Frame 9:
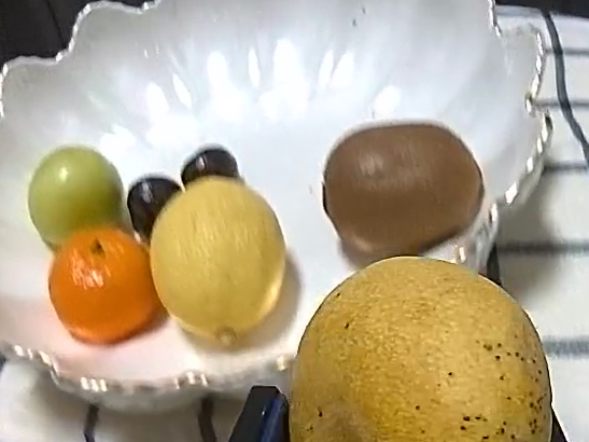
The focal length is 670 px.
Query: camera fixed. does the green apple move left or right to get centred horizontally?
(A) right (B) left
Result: (A) right
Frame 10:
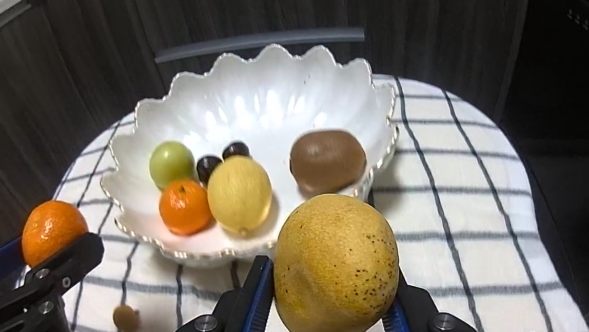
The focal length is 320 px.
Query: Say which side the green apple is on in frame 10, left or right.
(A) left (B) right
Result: (A) left
